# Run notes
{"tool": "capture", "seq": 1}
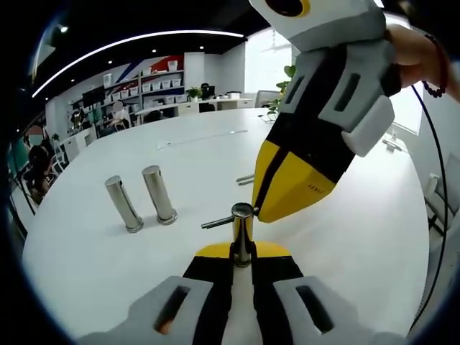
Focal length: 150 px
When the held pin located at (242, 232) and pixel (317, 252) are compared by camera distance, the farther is pixel (317, 252).
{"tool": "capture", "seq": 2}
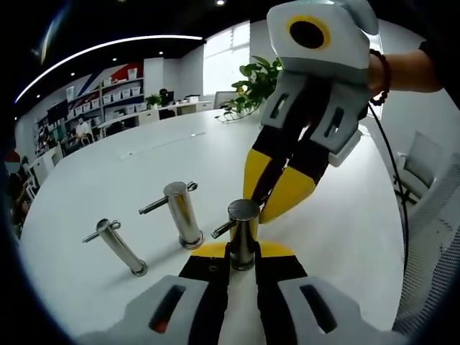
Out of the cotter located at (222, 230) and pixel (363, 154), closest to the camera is the cotter located at (222, 230).
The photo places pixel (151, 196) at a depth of 7.9 inches.
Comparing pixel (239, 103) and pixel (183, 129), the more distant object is pixel (239, 103).
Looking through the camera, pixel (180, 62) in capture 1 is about 157.6 inches away.
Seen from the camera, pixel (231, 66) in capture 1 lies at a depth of 167.9 inches.
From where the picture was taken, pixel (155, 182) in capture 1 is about 5.1 inches away.
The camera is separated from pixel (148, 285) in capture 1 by 3.5 inches.
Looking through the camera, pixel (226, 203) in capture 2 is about 7.7 inches away.
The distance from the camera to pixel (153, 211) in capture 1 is 6.8 inches.
